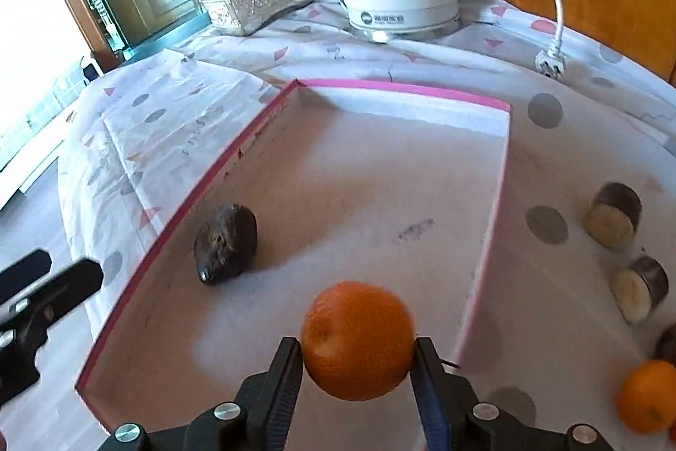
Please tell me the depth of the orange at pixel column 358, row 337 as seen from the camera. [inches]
3.9in
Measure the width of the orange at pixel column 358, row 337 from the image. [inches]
1.4in
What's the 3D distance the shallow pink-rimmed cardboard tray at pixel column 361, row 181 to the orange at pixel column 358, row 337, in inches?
5.9in
